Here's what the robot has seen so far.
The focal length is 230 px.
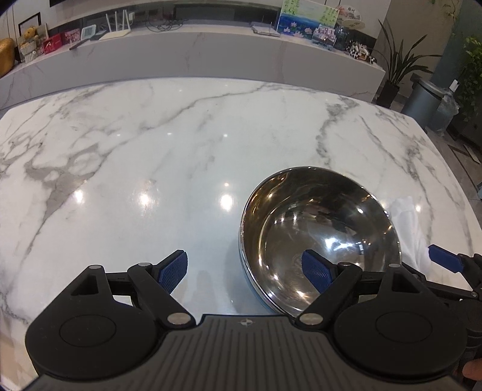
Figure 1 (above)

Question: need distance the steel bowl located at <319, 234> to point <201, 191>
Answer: The distance is about 129 millimeters.

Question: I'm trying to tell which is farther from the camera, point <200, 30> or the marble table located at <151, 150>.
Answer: The farther one is point <200, 30>.

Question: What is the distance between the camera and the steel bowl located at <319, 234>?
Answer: Somewhere near 190 millimeters.

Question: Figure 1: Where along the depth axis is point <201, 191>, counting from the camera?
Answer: The camera is 238 millimeters from point <201, 191>.

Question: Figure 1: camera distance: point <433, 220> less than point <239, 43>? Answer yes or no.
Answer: yes

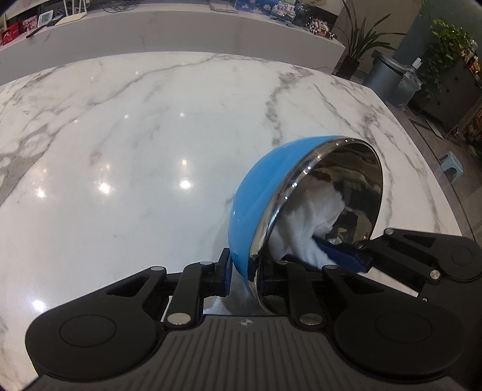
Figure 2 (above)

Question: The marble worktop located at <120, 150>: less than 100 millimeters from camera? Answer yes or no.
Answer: no

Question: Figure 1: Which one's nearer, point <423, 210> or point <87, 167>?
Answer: Point <87, 167> is in front.

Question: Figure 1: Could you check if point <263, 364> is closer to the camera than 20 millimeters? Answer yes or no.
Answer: no

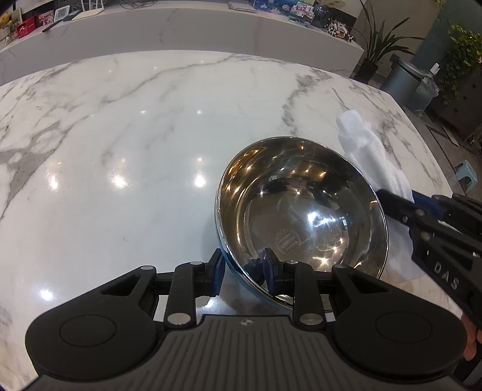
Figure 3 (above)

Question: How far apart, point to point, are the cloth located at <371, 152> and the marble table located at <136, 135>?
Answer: 237 millimeters or so.

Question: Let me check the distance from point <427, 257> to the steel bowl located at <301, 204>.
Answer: Around 112 millimeters, point to point.

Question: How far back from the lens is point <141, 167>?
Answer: Looks like 207 millimeters.

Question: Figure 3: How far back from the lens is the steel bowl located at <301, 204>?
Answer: Around 186 millimeters.

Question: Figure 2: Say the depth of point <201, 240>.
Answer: Somewhere near 186 millimeters.

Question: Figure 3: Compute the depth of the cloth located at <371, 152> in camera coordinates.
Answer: Maybe 161 millimeters.

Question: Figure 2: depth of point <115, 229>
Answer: About 169 millimeters.

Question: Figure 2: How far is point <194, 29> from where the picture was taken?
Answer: Estimated at 970 millimeters.

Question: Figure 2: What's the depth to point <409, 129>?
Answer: That's 1486 millimeters.

